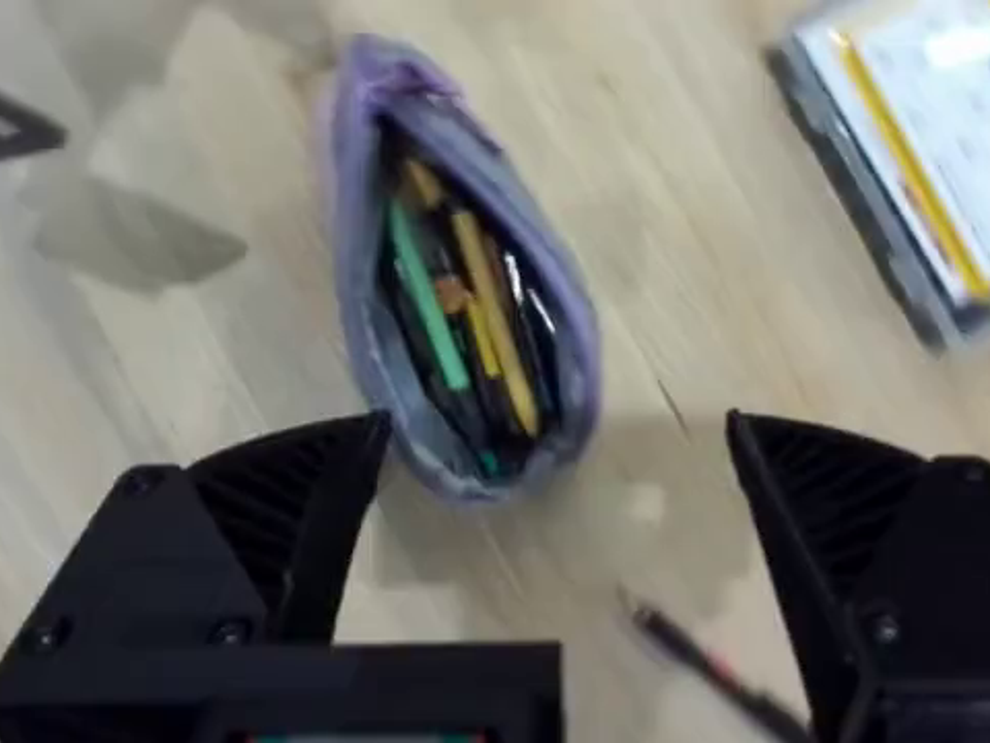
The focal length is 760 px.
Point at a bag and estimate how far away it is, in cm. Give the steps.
Pixel: (399, 95)
Edges: (344, 327), (532, 204)
Span in pixels = √((532 - 344)² + (327 - 204)²) = 225 px
True span ≈ 8.8 cm
Depth = focal length × true span / span in pixels = 760 × 8.8 / 225 = 29.7 cm
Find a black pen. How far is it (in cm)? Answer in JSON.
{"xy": [755, 702], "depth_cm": 38.5}
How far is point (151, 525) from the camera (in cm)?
13.0
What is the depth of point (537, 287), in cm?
33.4
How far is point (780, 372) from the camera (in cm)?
40.3
